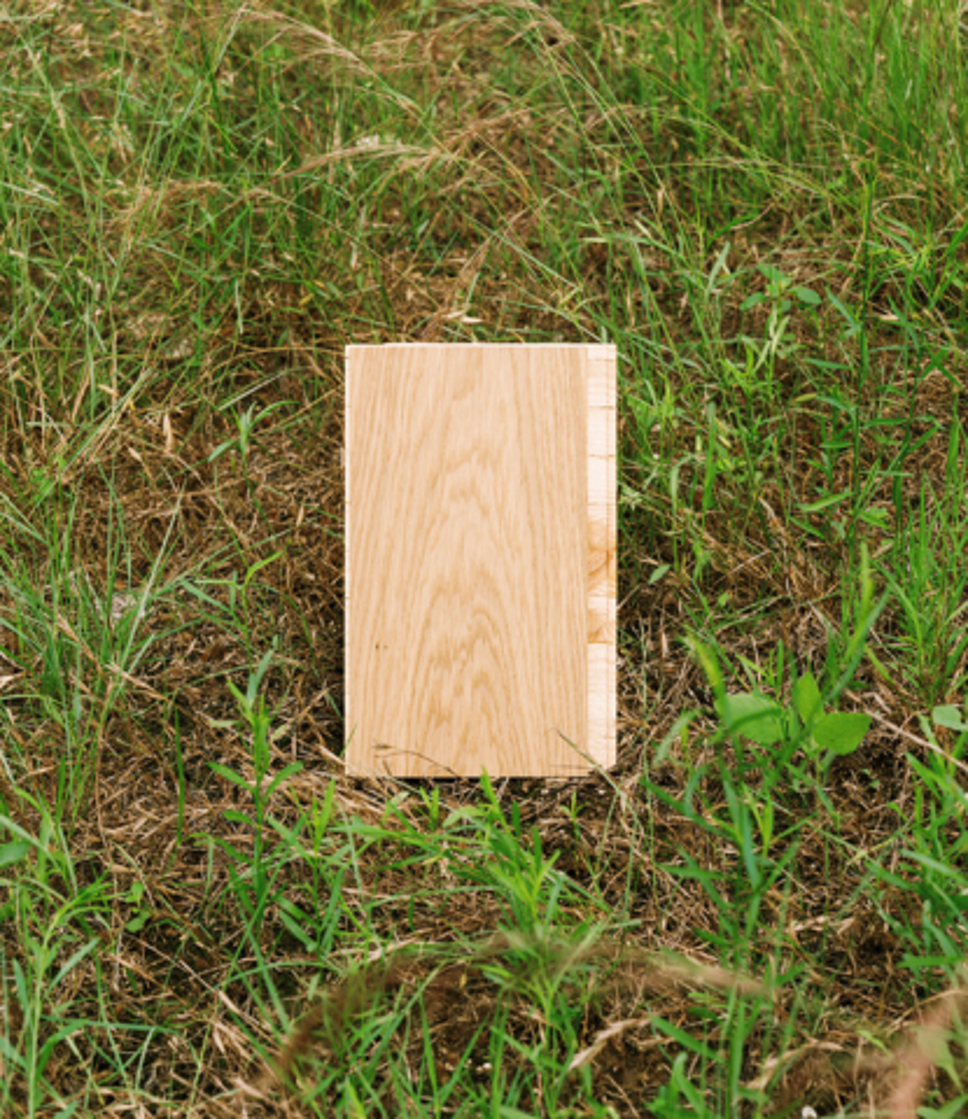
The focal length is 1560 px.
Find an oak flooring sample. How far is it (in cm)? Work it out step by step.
Location: (481, 560)
Opposite edges: (477, 775), (481, 346)
Span in pixels = √((481 − 477)² + (775 − 346)²) = 429 px
Real span ≈ 29.5 cm
Depth = focal length × real span ÷ span in pixels = 1560 × 29.5 ÷ 429 = 107.3 cm
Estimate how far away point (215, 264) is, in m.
1.205
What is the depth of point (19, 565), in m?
1.128
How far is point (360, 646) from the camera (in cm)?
106.7
